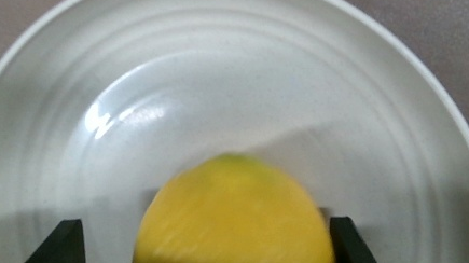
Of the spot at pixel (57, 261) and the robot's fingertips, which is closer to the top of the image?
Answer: the robot's fingertips
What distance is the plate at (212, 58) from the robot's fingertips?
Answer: 2.6 inches
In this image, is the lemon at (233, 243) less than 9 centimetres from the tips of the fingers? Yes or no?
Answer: yes
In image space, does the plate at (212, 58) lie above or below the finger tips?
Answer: above
